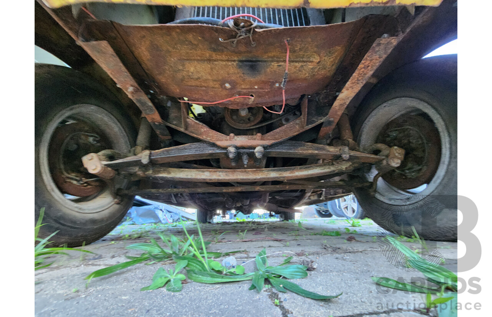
Q1. Guess how far the radiator located at (x=258, y=12) is from the lens. Give it in inches.
A1. 30.6

Q2. What depth does the camera see the wheel rim located at (x=54, y=155) at? Give it in inches.
A2. 33.8

Q3. how far away is the spot at (x=437, y=90) from the camera in this shot
Give it in inches.
A3. 31.9

Q4. Does the camera see the black tire located at (x=441, y=112) from a shorter distance than the spot at (x=82, y=19)?
A4. no

Q5. Work out how far the spot at (x=50, y=82) is from the camera's viewpoint. Give it in inches.
A5. 31.9

Q6. the depth at the spot at (x=399, y=220)? Give it in inches.
A6. 36.0

